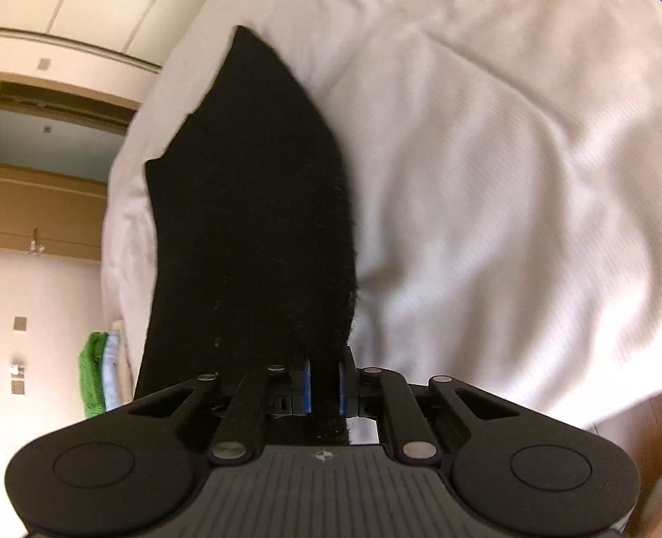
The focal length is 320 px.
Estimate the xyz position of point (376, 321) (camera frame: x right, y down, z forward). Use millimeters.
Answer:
(31, 36, 213)

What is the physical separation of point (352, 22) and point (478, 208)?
0.282 meters

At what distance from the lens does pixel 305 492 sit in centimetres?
4.5

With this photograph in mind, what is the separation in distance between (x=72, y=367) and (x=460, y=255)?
6.707ft

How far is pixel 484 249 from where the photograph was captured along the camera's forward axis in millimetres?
168

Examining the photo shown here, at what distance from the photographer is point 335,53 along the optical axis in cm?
30.2

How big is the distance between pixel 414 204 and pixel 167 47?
202.6 centimetres

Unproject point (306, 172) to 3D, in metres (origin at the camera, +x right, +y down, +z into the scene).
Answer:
(-0.020, -0.080, 0.253)

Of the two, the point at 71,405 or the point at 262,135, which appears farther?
the point at 71,405

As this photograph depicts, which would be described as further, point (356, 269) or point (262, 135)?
point (262, 135)

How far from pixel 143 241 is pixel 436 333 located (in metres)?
0.670

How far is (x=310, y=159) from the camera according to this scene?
25.4 cm

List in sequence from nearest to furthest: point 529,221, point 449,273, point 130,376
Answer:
point 529,221 → point 449,273 → point 130,376

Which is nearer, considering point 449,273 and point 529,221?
point 529,221

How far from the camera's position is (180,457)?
51 mm

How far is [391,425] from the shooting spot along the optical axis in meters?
0.066

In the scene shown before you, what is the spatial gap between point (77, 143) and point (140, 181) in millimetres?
2329

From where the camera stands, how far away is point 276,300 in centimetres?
24.6

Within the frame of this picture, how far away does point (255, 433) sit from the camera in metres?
0.062

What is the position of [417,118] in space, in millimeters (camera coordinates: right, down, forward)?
(64, -113, 211)

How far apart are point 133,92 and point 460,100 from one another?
218.7 centimetres

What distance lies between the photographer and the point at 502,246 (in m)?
0.160

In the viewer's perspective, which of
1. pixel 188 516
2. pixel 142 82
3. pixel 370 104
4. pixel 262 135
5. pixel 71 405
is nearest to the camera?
pixel 188 516
